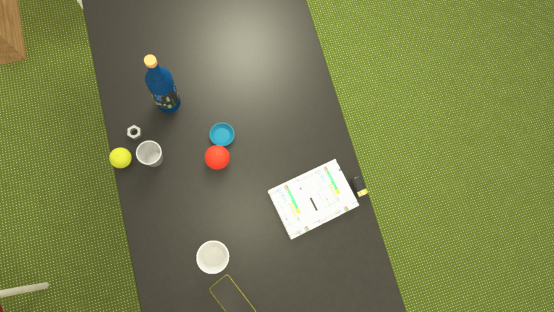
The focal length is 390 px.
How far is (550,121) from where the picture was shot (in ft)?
7.658

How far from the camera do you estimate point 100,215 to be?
194.3cm

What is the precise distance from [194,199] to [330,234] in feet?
1.471

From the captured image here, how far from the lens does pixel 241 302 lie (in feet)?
3.846

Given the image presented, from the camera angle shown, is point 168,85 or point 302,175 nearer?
point 168,85

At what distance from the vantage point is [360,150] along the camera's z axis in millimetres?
2165

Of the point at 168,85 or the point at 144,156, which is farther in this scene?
the point at 144,156

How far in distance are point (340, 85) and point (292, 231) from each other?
1.247m

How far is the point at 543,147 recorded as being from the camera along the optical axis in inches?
90.11

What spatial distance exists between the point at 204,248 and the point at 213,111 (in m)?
0.448

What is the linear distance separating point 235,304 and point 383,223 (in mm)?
1152

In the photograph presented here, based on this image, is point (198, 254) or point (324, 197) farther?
point (324, 197)

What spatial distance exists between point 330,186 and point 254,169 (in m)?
0.254

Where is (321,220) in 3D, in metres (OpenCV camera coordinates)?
(0.142, 0.203, 1.241)

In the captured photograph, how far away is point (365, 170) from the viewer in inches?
84.32

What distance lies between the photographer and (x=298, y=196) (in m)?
1.251

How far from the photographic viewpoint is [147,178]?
1235 millimetres

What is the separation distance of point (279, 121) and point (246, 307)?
0.603 metres

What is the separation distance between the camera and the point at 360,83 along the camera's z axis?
226.0 cm

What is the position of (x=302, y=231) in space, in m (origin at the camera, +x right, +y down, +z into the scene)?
(0.079, 0.238, 1.226)

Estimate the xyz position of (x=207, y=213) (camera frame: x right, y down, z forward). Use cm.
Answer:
(-21.9, 18.2, 123.0)
